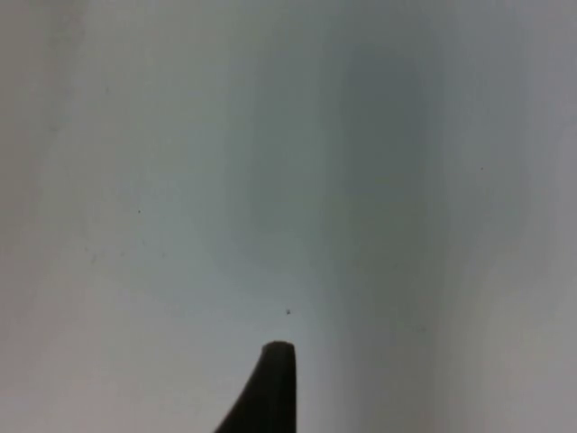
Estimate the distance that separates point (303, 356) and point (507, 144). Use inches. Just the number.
6.2
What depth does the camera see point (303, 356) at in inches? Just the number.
11.8
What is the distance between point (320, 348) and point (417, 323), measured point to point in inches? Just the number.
2.1
